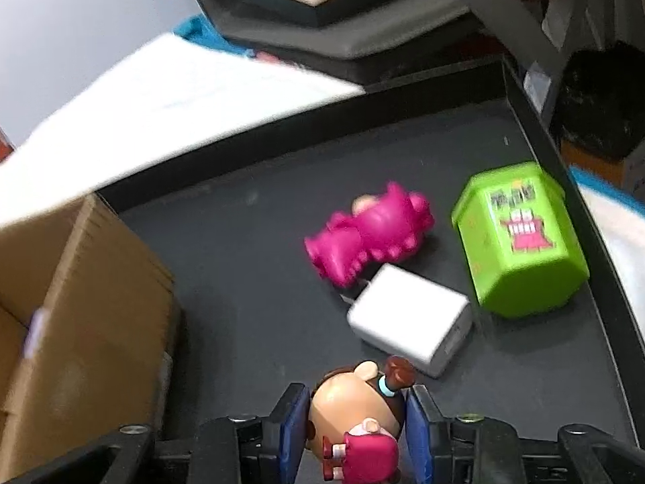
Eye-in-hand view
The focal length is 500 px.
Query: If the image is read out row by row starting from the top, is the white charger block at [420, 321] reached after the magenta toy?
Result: yes
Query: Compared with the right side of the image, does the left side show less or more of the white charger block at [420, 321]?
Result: less
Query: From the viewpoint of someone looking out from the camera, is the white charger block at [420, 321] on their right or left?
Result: right
